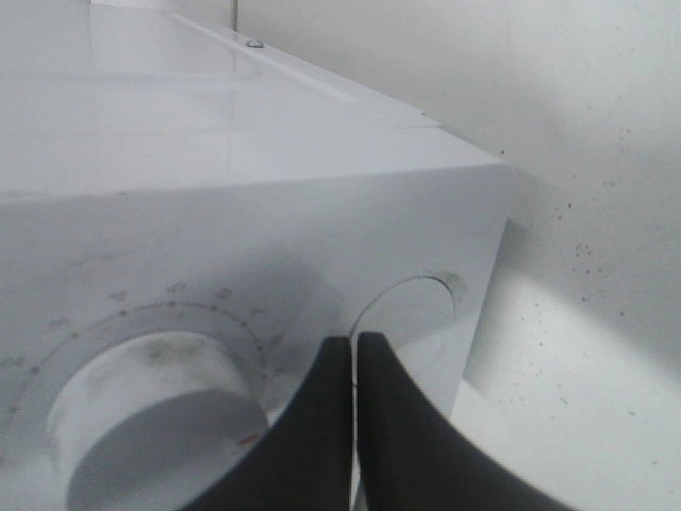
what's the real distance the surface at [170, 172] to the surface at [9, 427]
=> 5.2 cm.
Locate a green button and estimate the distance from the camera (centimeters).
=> Not found.
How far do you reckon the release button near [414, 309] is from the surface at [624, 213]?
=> 5.4 cm.
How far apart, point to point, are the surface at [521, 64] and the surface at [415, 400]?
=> 10.3 cm.
